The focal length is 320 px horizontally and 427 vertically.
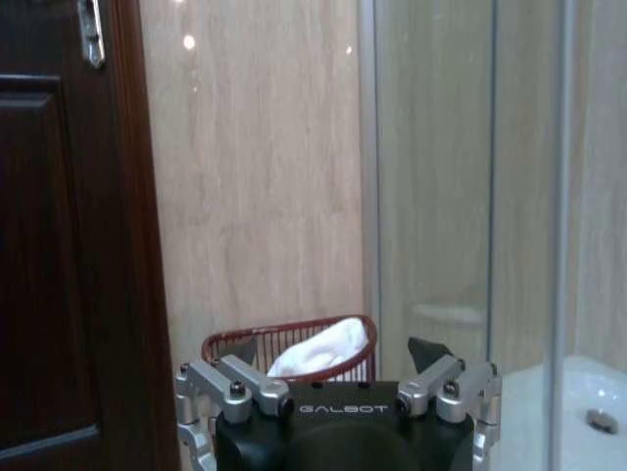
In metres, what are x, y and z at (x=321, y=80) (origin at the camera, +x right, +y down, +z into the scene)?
(0.007, -0.281, 0.763)

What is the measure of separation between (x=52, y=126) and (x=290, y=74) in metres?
0.52

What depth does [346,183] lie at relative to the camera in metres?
0.80

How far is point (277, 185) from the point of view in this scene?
2.483 feet

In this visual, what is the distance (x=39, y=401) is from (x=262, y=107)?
70.8 cm

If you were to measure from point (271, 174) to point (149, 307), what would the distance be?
35.2 centimetres

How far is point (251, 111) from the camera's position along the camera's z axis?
28.77 inches

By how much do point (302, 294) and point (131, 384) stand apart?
43.6cm

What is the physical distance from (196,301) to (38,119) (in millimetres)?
433

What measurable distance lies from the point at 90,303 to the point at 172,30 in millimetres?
492

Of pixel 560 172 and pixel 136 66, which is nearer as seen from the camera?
pixel 560 172

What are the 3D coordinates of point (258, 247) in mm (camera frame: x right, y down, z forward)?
(-144, 18, 756)

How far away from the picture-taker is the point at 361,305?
2.704 feet

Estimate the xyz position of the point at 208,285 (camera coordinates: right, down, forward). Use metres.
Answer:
(-0.257, 0.082, 0.736)

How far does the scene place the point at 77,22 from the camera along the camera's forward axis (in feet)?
2.18

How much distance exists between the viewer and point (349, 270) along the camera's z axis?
81.2 cm

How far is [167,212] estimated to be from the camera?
2.312 ft

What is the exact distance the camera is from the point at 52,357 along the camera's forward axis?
707mm

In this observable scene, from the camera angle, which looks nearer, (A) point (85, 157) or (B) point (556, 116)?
(B) point (556, 116)

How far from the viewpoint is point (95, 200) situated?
701 millimetres
